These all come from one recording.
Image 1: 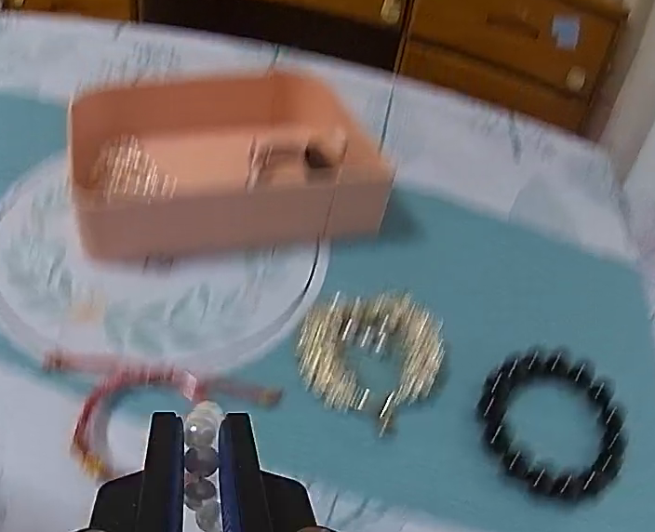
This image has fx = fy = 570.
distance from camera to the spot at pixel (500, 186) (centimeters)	41
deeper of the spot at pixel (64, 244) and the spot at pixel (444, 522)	spot at pixel (64, 244)
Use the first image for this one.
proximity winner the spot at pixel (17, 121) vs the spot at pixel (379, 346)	spot at pixel (379, 346)
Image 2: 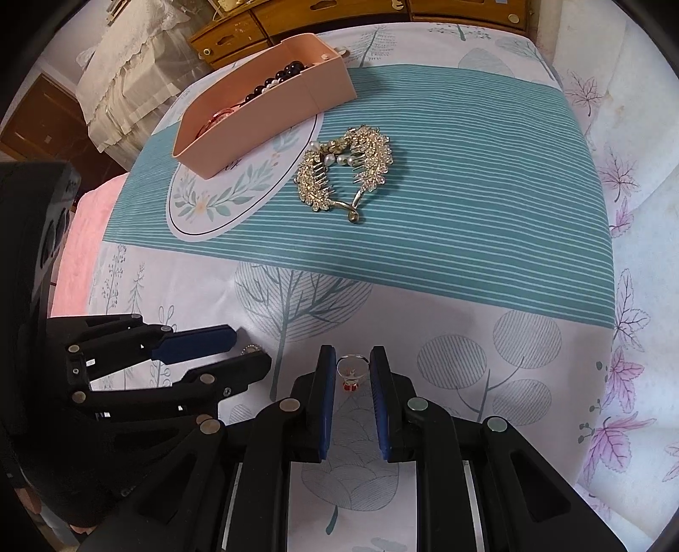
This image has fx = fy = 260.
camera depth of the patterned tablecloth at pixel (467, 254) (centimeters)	14
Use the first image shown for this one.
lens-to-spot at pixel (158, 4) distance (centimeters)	96
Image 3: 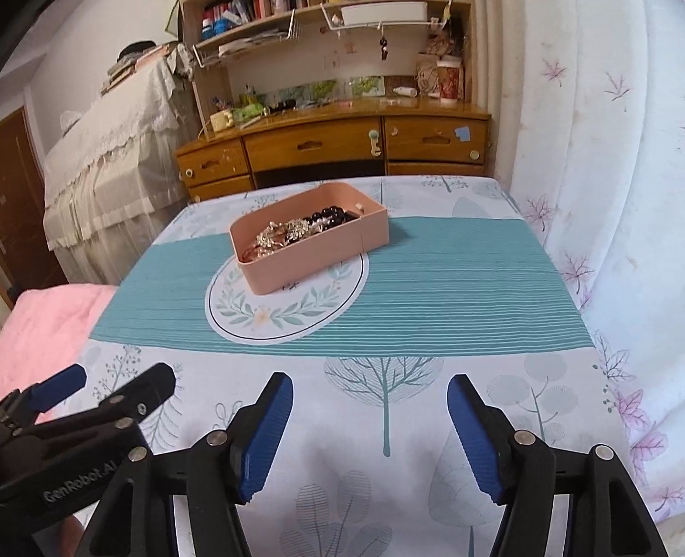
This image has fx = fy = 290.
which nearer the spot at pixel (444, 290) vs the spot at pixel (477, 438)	spot at pixel (477, 438)
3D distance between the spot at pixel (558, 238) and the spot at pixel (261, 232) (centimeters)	52
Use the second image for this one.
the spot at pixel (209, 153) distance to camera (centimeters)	19
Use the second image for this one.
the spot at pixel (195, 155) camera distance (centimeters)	18
